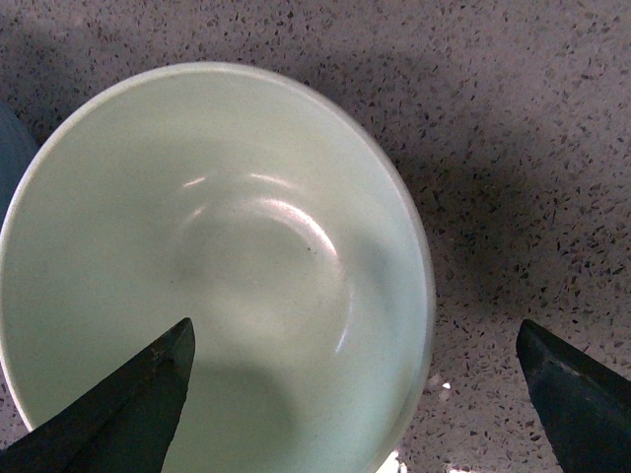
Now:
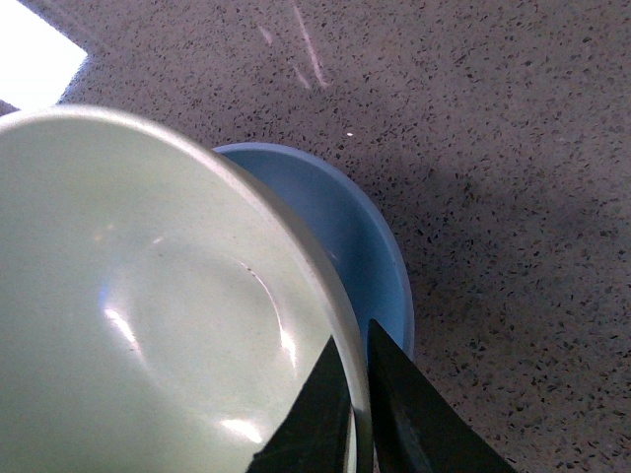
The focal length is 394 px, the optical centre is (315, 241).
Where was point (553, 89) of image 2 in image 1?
out of view
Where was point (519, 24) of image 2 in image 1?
out of view
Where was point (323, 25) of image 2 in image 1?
out of view
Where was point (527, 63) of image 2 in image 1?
out of view
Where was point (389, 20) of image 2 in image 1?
out of view
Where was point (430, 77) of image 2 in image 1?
out of view
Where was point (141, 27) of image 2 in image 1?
out of view
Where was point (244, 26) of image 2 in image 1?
out of view
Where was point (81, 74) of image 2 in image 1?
out of view
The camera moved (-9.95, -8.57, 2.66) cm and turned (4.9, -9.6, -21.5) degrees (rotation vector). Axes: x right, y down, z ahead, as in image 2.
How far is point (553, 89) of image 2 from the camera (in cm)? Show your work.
In image 1: out of view, so can't triangulate
Depth ≈ 17.4 cm
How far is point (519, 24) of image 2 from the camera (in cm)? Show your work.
In image 1: out of view, so can't triangulate
Depth ≈ 18.5 cm
